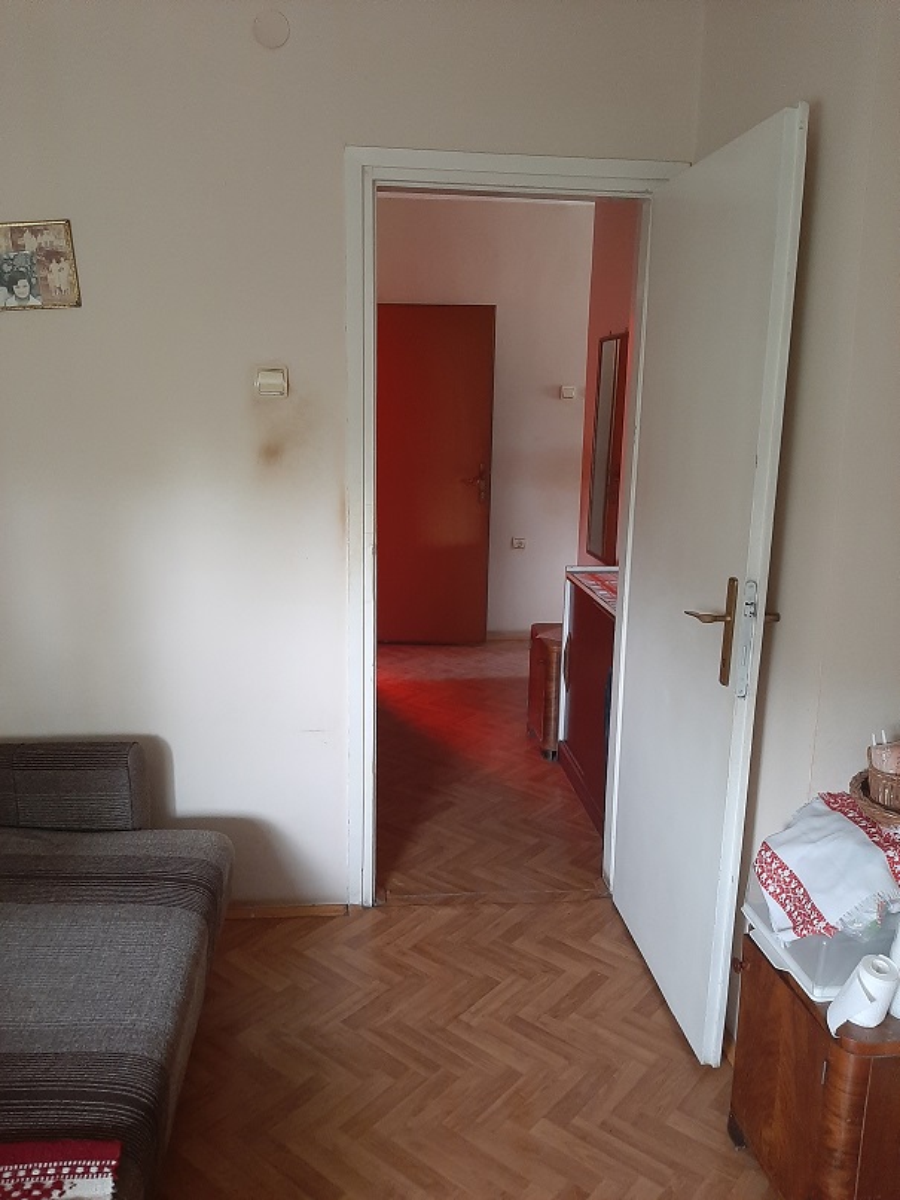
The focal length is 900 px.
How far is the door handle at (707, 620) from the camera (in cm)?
190.5
